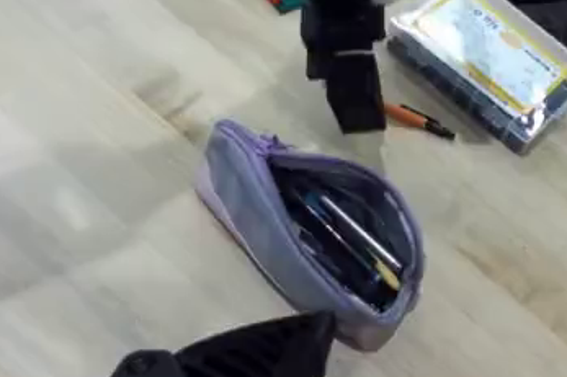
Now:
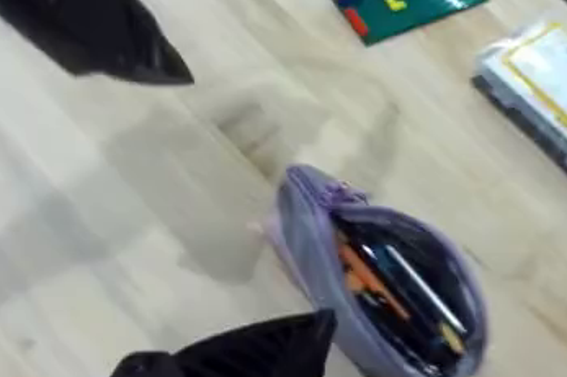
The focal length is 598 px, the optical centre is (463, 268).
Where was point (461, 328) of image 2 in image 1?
[396, 265]
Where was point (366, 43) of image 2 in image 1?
[280, 11]
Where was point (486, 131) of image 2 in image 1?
[403, 90]
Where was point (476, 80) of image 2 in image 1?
[392, 43]
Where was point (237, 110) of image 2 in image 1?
[156, 78]
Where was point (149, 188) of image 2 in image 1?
[69, 155]
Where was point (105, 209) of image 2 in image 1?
[24, 177]
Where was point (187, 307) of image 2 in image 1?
[121, 267]
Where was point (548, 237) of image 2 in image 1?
[469, 184]
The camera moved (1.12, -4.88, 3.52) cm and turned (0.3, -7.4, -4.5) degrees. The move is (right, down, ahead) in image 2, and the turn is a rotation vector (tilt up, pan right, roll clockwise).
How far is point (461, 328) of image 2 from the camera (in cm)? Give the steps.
Same point in image 1: (396, 265)
Lens distortion: small
Corrected for the turn = (396, 265) rotated by (-0.3, 7.4, 4.5) degrees = (474, 266)
Shift in y = 266 - 328 = -62 px
Pixels from centre = 266 - 268 = -2 px
Depth = (focal length * move down - pixels from centre * move ahead) / shift = (598 * (-4.88) - (-2) * 3.52) / (-62) = (-2918.24 - (-7.04)) / (-62) = -2911.2 / (-62) = 47.0 cm
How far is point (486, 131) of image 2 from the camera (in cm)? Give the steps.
Same point in image 1: (403, 90)
Lens distortion: small
Corrected for the turn = (403, 90) rotated by (-0.3, 7.4, 4.5) degrees = (494, 93)
Shift in y = 93 - 131 = -38 px
Pixels from centre = 93 - 268 = -175 px
Depth = (focal length * move down - pixels from centre * move ahead) / shift = (598 * (-4.88) - (-175) * 3.52) / (-38) = (-2918.24 - (-616)) / (-38) = -2302.24 / (-38) = 60.6 cm
